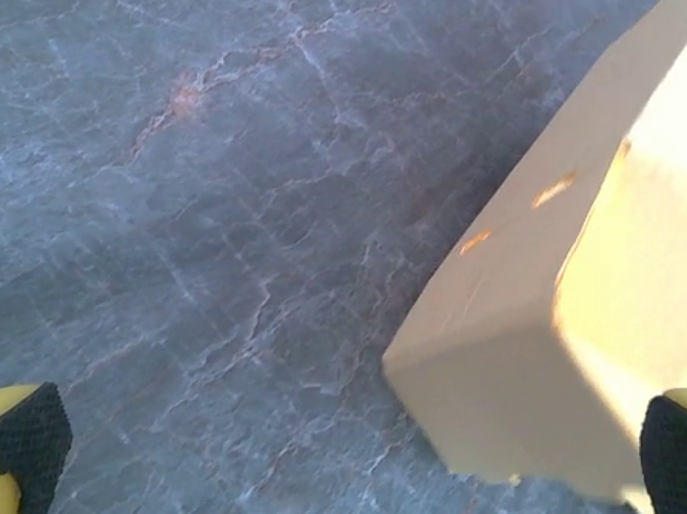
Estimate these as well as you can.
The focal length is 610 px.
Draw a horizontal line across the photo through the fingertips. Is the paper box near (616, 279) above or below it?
In the photo, the paper box near (616, 279) is above the fingertips.
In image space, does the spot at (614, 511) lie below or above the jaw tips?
The spot at (614, 511) appears below the jaw tips in the camera image.
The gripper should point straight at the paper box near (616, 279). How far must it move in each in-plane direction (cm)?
Just 5.4 cm to the right and 0.1 cm up.
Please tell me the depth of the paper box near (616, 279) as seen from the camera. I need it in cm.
About 12.5 cm.
